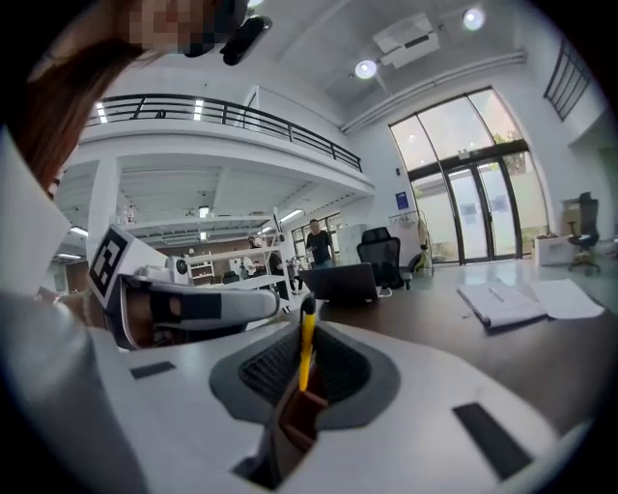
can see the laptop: yes
